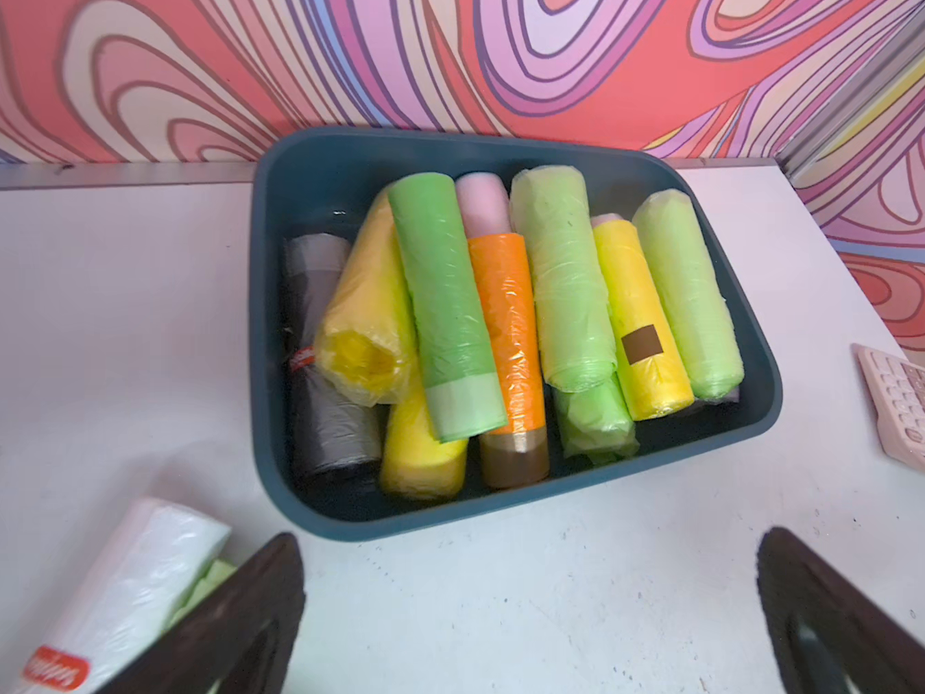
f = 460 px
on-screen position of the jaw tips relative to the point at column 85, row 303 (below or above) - Below.
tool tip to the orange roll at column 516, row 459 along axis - 14.8 centimeters.
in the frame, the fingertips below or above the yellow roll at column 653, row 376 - Below.
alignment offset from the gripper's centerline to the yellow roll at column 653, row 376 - Right 8.2 centimeters, down 8.8 centimeters.
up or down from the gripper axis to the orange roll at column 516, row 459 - Down.
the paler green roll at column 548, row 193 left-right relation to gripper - Right.
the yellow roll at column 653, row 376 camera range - 29.7 centimeters.
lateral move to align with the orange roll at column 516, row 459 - Left 0.6 centimeters.
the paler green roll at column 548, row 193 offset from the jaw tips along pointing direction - 26.0 centimeters.
